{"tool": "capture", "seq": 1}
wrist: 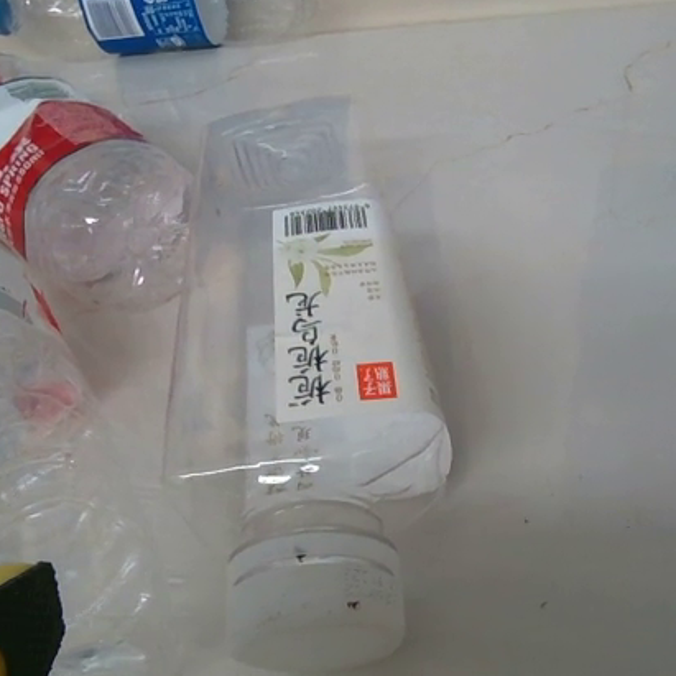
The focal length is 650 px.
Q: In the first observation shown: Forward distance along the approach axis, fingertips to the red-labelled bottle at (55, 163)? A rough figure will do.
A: 18 cm
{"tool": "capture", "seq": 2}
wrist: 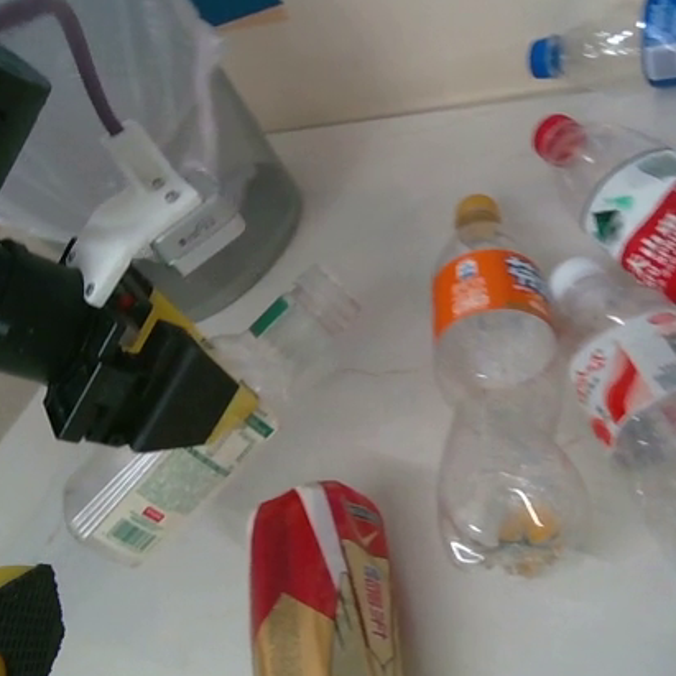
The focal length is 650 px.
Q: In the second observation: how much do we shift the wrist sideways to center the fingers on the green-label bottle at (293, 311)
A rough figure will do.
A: left 4 cm
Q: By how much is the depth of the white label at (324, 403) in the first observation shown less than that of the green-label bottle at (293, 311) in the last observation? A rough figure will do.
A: 22 cm
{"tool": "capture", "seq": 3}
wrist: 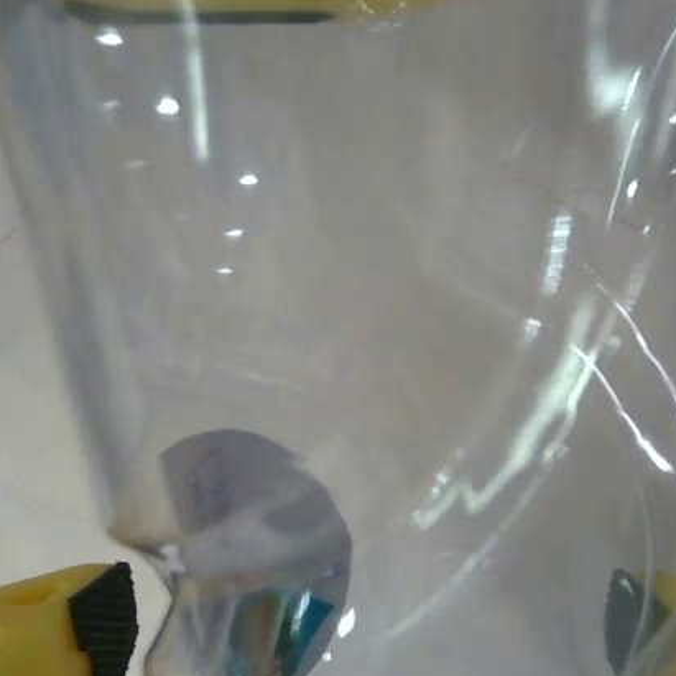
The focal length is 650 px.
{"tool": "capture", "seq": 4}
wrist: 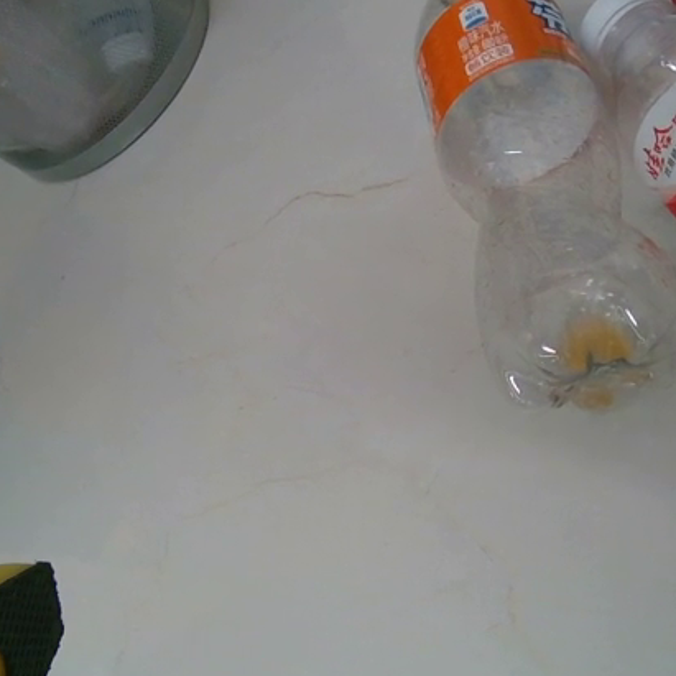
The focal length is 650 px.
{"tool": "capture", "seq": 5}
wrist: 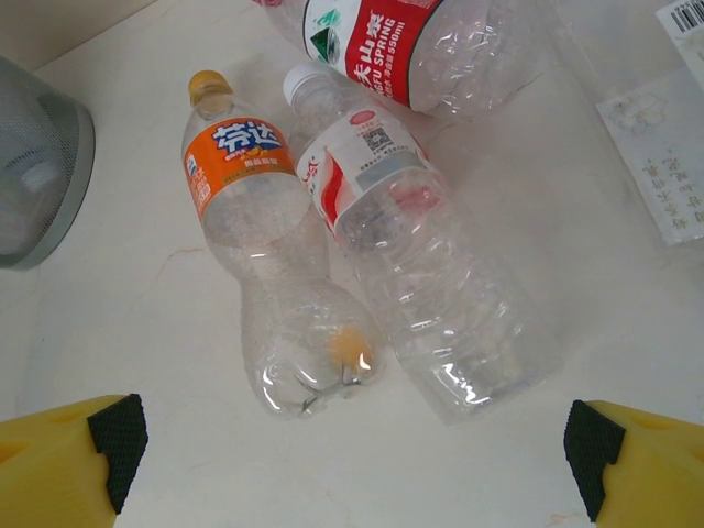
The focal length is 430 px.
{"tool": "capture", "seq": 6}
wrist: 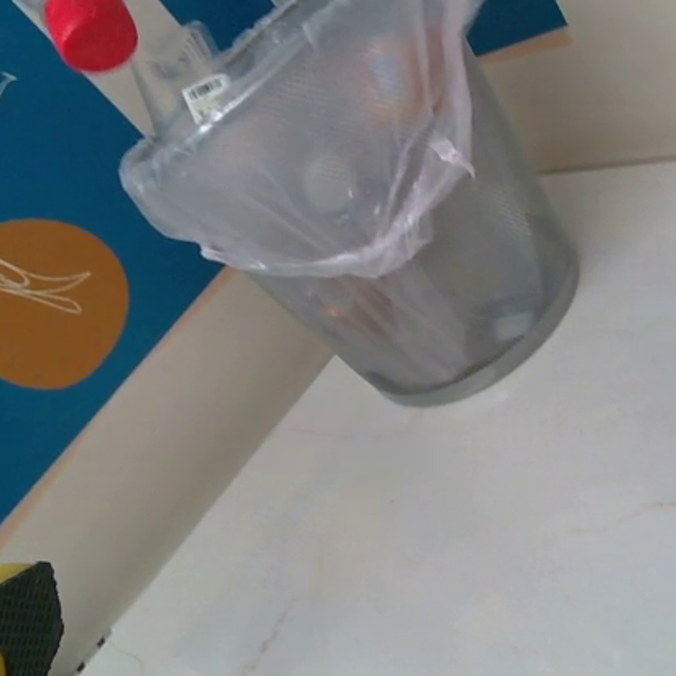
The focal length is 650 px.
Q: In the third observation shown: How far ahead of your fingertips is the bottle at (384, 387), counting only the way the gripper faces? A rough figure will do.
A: 16 cm
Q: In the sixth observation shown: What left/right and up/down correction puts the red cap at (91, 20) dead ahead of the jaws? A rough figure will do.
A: left 11 cm and up 8 cm
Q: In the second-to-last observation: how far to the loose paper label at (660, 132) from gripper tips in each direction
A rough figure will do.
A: right 14 cm, up 4 cm and forward 14 cm
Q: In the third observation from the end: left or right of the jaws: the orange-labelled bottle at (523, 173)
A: right
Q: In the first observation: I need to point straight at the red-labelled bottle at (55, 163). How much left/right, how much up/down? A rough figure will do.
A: left 12 cm and up 3 cm
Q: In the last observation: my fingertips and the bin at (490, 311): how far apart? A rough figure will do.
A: 39 cm
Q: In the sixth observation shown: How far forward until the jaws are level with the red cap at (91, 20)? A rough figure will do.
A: 20 cm
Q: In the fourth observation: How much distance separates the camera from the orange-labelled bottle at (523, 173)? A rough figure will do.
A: 24 cm
